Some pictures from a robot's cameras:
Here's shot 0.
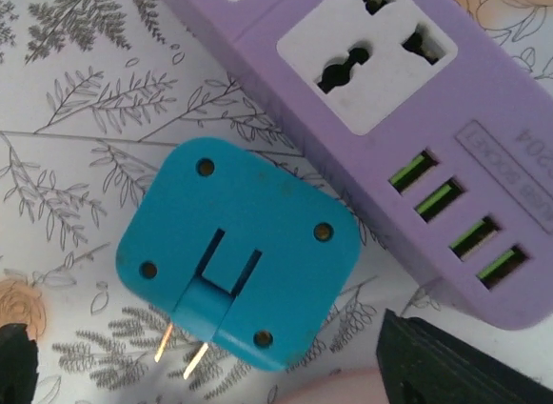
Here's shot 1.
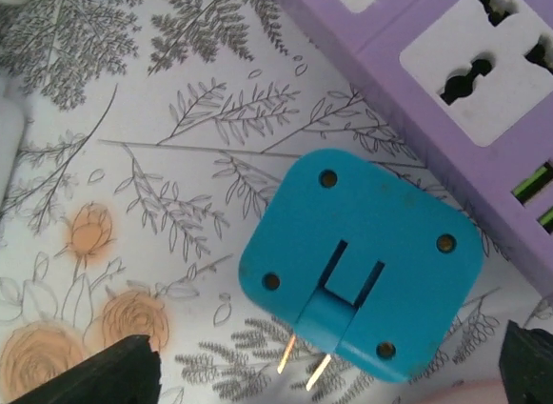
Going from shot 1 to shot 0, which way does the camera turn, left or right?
right
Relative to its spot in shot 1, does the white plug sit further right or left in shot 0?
left
